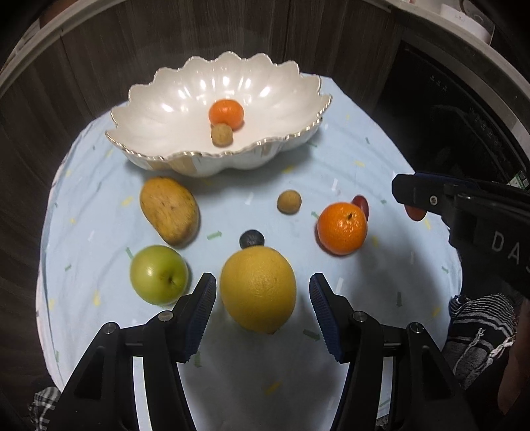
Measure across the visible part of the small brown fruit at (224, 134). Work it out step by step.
Real size: about 2.6 cm
Endpoints: (210, 136), (233, 134)
Size in pixels = sqrt((233 - 210)^2 + (136 - 134)^2) = 23 px
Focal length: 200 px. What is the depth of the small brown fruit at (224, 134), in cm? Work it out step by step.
Depth = focal length * real size / size in pixels = 200 * 2.6 / 23 = 22.6 cm
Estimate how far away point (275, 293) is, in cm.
10.3
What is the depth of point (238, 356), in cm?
13.5
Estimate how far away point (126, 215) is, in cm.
18.5
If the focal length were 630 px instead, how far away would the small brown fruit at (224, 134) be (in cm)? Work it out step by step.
Depth = focal length * real size / size in pixels = 630 * 2.6 / 23 = 71.2 cm
